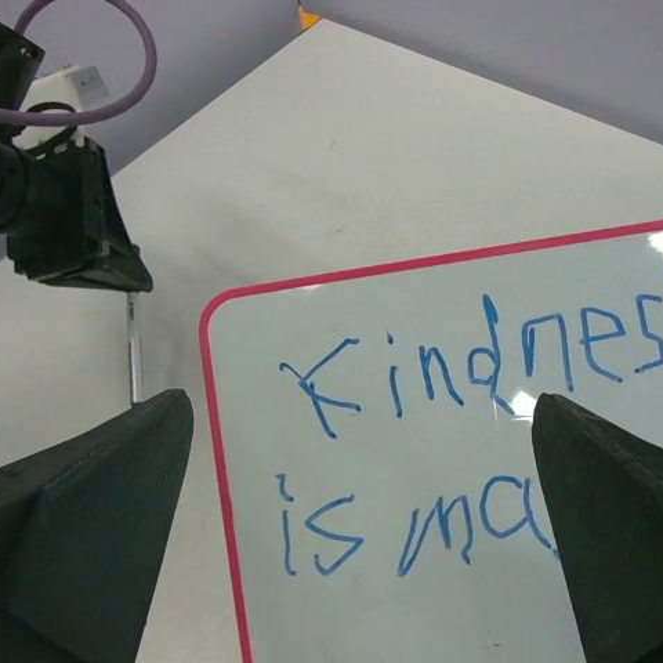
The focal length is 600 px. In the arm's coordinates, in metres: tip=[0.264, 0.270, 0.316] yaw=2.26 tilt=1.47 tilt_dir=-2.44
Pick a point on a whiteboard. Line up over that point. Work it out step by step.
Whiteboard: at (383, 366)
Spot straight below the gripper: (422, 595)
Error right in the image ≈ -0.013 m
Error up in the image ≈ 0.117 m
Image right, in the arm's axes = (cos(yaw), sin(yaw)) = (cos(2.26), sin(2.26)) = (-0.636, 0.772)
Image up, in the arm's axes = (-sin(yaw), cos(yaw)) = (-0.772, -0.636)
Move = error right × image right + error up × image up = -0.013 × (-0.636, 0.772) + 0.117 × (-0.772, -0.636) = (-0.082, -0.084) m
Target = tip + move = (0.264, 0.270) + (-0.082, -0.084) = (0.182, 0.186) m
Distance to move = √((-0.082)² + (-0.084)²) = 0.117 m
Lined up before the move (within 0.02 m)? 0.117 ≥ 0.02, so no
